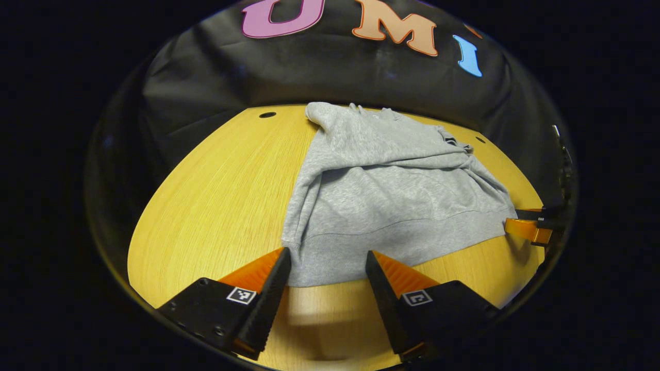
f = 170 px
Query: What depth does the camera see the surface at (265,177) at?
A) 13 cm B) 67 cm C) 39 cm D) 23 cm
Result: D
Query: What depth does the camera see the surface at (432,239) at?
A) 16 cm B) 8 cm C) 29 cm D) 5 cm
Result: A
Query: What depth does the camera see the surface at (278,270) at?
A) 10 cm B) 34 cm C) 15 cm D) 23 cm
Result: A
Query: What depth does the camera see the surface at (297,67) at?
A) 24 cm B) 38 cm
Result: B
